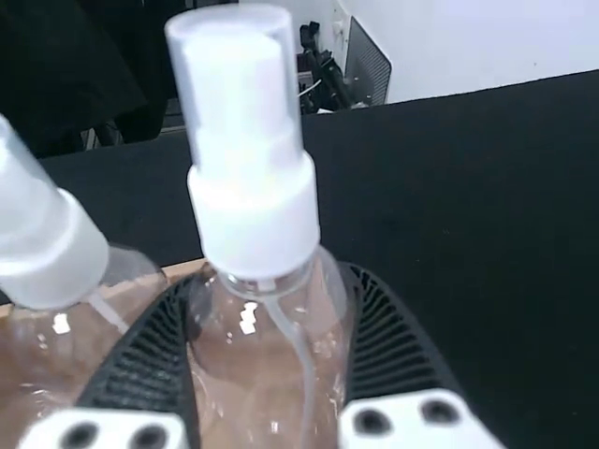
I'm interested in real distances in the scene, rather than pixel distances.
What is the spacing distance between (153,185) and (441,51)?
62.3 cm

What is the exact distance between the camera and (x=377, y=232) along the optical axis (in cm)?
23.5

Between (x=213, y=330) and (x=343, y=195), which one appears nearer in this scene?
(x=213, y=330)

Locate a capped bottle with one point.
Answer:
(254,244)

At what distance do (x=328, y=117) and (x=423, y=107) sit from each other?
6.7 centimetres

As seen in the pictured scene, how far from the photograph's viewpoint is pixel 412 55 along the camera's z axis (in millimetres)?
821

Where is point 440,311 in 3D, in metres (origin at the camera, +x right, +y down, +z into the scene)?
(0.070, 0.044, 0.204)

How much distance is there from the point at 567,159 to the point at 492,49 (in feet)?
1.312

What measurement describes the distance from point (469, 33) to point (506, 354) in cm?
58.3

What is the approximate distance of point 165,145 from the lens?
28.5cm

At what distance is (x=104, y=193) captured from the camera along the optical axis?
0.259 meters

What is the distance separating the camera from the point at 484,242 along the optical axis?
22.8 centimetres

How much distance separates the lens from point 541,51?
1.671 feet

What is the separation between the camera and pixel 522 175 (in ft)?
0.842

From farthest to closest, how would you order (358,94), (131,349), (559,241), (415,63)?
(358,94) > (415,63) > (559,241) > (131,349)

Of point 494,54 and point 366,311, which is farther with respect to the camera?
point 494,54

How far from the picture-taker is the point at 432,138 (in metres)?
0.281

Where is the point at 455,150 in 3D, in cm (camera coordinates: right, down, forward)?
(10.4, -4.5, 27.3)
